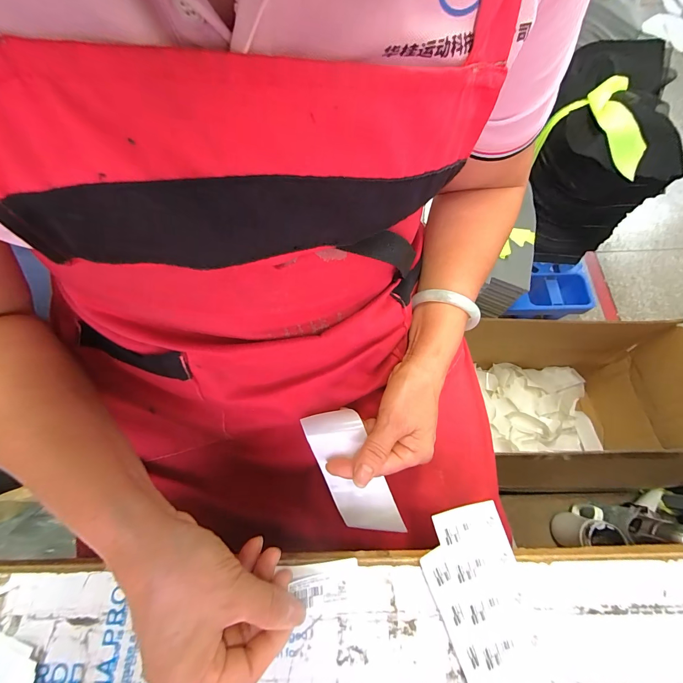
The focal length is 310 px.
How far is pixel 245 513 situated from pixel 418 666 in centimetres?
21.0

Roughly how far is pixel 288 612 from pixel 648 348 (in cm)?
97.2

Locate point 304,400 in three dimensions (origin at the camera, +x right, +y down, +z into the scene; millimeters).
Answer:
(-34, 54, 290)

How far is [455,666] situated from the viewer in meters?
0.226

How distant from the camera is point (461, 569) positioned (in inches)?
9.52

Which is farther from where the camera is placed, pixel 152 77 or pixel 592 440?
pixel 592 440

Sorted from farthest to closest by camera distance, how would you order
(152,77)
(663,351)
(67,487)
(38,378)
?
1. (663,351)
2. (38,378)
3. (67,487)
4. (152,77)

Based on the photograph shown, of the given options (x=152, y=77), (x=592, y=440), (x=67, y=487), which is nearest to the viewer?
(x=152, y=77)

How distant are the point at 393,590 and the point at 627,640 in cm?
16.9

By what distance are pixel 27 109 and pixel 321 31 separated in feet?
0.392

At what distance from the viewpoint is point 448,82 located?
15.2 cm

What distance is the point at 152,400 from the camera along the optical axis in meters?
0.288

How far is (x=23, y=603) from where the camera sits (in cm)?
24.3

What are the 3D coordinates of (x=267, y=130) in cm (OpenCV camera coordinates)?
(-3.5, -9.8, 14.6)

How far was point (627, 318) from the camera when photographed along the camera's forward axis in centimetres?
112.2

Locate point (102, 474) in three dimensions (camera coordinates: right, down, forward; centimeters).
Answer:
(-15.2, 8.4, 19.9)

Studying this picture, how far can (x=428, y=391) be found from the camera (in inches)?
10.63

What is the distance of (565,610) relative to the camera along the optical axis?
23.5 centimetres

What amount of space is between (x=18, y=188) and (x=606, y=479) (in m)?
1.042

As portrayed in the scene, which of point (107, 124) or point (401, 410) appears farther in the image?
point (401, 410)

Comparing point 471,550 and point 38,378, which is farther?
point 471,550

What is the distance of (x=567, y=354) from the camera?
0.958 m

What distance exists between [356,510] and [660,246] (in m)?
1.603
